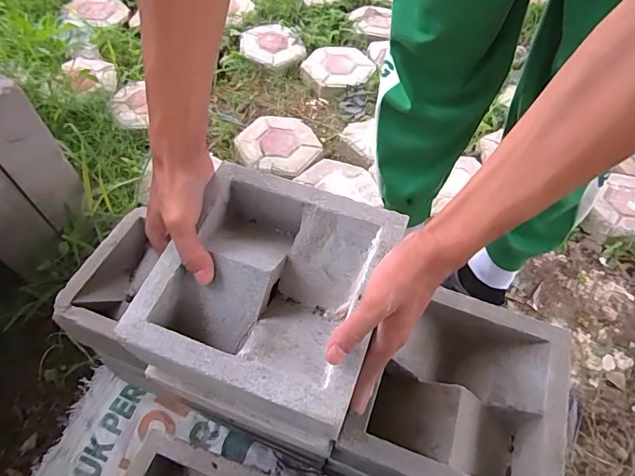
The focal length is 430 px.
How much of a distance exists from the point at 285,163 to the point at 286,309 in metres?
0.661

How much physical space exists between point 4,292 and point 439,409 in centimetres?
78.9

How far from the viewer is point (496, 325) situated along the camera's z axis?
18.81 inches

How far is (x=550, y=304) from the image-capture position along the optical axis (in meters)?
0.899

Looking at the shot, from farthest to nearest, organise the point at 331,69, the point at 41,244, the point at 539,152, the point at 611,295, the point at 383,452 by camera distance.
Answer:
the point at 331,69
the point at 611,295
the point at 41,244
the point at 383,452
the point at 539,152

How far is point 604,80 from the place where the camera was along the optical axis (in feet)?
0.839

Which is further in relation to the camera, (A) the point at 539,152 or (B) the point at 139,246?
(B) the point at 139,246

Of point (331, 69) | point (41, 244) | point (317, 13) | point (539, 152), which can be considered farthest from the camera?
point (317, 13)

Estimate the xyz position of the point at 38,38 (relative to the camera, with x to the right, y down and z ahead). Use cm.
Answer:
(-73.7, -52.6, 113.9)

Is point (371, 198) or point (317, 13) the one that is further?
point (317, 13)

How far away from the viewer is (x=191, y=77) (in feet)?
1.193

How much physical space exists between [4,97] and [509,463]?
81.0 centimetres

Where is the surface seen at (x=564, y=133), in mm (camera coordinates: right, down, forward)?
(156, -66, 273)

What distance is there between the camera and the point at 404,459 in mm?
394

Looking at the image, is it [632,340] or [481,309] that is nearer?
[481,309]

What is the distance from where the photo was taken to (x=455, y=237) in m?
0.322

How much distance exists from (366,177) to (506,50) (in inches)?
19.41

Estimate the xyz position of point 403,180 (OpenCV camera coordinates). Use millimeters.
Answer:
(138, -92, 693)

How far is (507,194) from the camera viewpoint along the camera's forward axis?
0.299m

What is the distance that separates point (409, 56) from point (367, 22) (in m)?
0.959

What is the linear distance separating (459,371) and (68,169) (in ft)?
2.392

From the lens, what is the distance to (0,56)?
1.049m

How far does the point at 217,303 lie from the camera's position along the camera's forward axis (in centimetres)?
39.8
